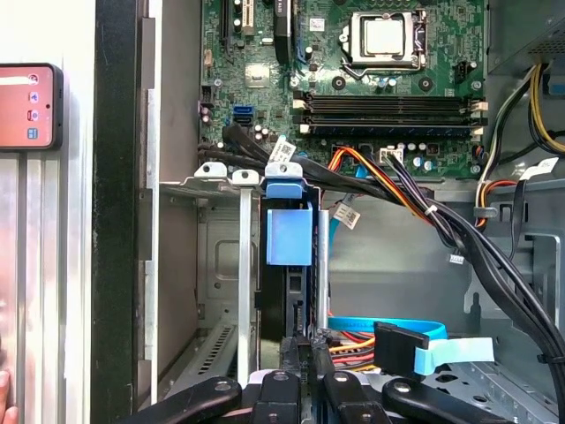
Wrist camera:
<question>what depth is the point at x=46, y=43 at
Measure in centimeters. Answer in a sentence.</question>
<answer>Seen from the camera, the point at x=46, y=43 lies at a depth of 32.4 cm.</answer>
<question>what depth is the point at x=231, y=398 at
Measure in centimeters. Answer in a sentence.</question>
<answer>Seen from the camera, the point at x=231, y=398 lies at a depth of 10.0 cm.</answer>
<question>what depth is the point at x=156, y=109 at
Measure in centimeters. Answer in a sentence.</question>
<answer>Seen from the camera, the point at x=156, y=109 lies at a depth of 15.4 cm.</answer>
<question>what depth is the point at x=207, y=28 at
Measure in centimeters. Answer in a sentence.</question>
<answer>Seen from the camera, the point at x=207, y=28 lies at a depth of 30.4 cm.</answer>
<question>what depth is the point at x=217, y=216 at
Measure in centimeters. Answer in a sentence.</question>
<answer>Seen from the camera, the point at x=217, y=216 lies at a depth of 31.9 cm.</answer>
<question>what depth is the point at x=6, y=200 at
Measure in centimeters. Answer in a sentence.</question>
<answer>Seen from the camera, the point at x=6, y=200 lies at a depth of 32.8 cm.</answer>
